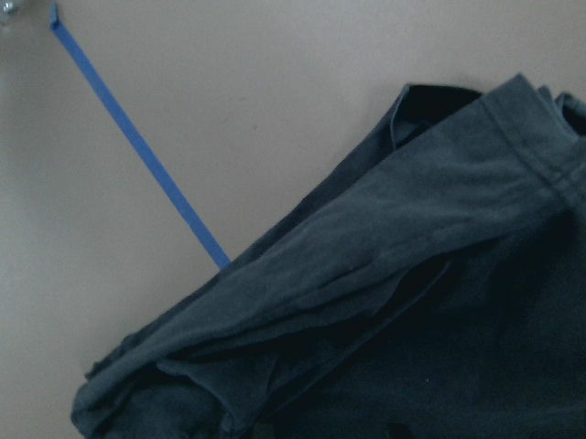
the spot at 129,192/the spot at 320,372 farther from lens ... The spot at 129,192
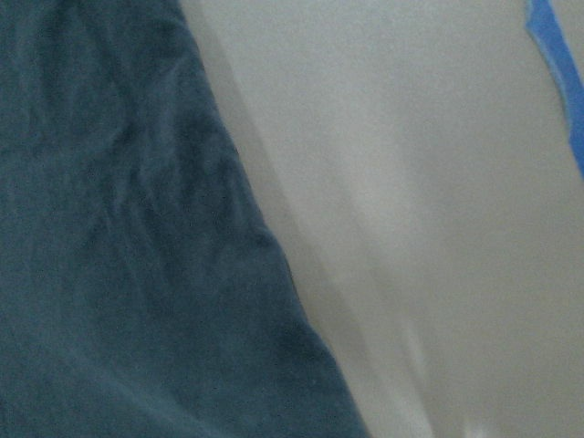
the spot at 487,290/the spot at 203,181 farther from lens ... The spot at 203,181
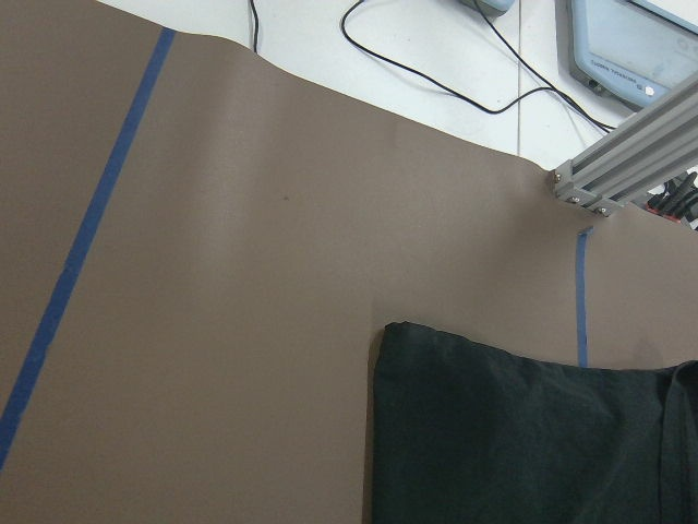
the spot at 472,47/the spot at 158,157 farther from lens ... The spot at 472,47
